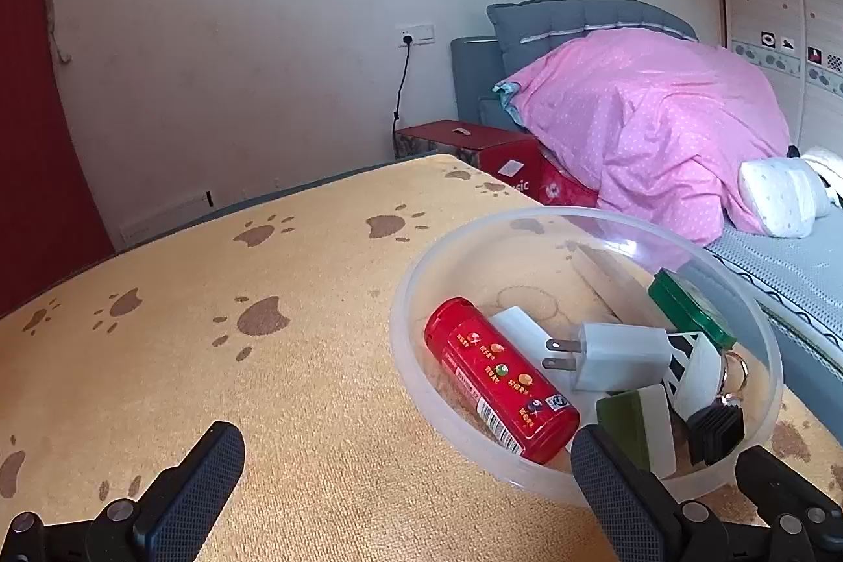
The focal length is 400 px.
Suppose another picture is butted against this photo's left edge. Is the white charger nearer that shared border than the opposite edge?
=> no
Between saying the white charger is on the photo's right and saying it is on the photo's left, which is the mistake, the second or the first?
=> the second
